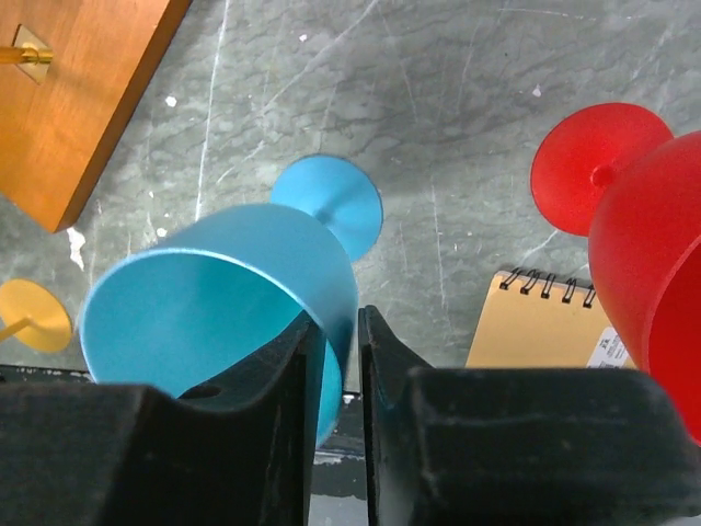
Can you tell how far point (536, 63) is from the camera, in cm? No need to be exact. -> 23 centimeters
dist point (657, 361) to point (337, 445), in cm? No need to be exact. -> 28 centimeters
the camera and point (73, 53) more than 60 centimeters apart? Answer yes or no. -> no
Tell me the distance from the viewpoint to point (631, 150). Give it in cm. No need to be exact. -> 23 centimeters
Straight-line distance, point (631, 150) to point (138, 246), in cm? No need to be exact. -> 33 centimeters
